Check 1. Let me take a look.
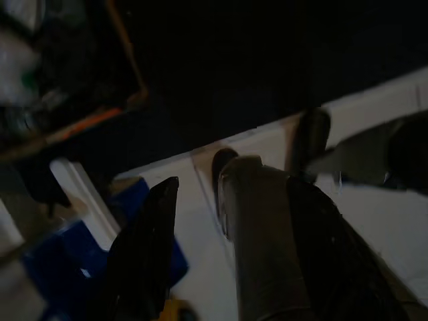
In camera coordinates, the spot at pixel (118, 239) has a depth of 3.0 inches.
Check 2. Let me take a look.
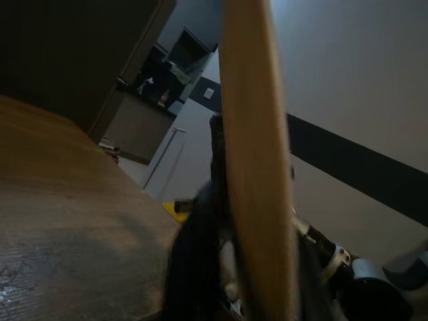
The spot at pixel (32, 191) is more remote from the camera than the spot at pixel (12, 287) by 6.1 inches.
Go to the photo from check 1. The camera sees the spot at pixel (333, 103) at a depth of 25.0 inches.
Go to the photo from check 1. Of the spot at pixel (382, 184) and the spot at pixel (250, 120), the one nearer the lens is the spot at pixel (382, 184).
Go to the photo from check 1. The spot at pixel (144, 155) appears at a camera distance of 23.7 inches.
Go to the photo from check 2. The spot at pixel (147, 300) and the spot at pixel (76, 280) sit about 2.9 inches from each other.
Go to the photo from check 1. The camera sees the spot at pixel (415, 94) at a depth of 26.1 inches.
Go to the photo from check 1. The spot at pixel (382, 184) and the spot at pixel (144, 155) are 17.8 inches apart.
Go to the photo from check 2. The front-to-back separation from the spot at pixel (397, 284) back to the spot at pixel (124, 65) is 24.7 inches.
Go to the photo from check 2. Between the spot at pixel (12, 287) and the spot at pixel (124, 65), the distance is 33.3 inches.
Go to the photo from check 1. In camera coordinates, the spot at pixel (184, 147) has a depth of 24.2 inches.
